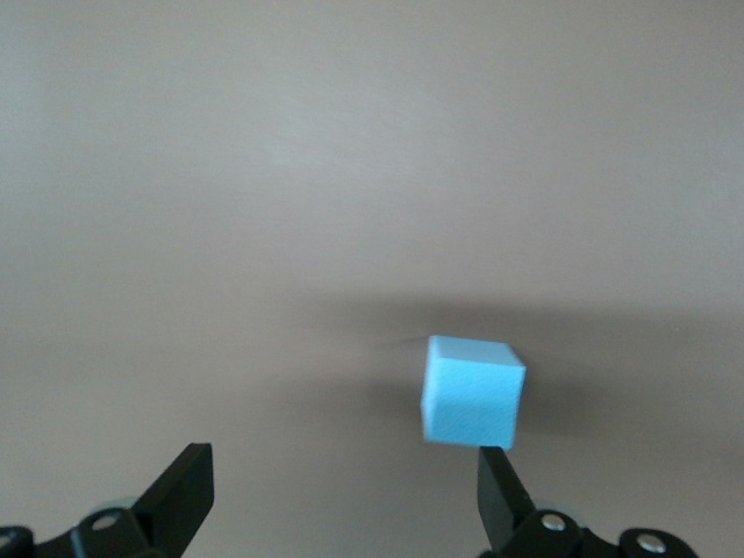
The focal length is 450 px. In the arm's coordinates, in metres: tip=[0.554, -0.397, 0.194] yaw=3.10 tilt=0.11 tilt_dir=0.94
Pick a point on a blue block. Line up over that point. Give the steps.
Blue block: at (471, 392)
Spot straight below the gripper: (378, 316)
Error right in the picture: about 0.064 m
Error up in the picture: about -0.031 m
Picture right, in the arm's axes = (cos(yaw), sin(yaw)) = (cos(3.10), sin(3.10)) = (-0.999, 0.042)
Picture up, in the arm's axes = (-sin(yaw), cos(yaw)) = (-0.042, -0.999)
Move = error right * picture right + error up * picture up = 0.064 * (-0.999, 0.042) + (-0.031) * (-0.042, -0.999) = (-0.063, 0.034) m
Target = tip + move = (0.554, -0.397) + (-0.063, 0.034) = (0.491, -0.363) m
Length of the move = sqrt((-0.063)^2 + 0.034^2) = 0.072 m
Lined up already (within 0.02 m)? 0.072 >= 0.02, so no
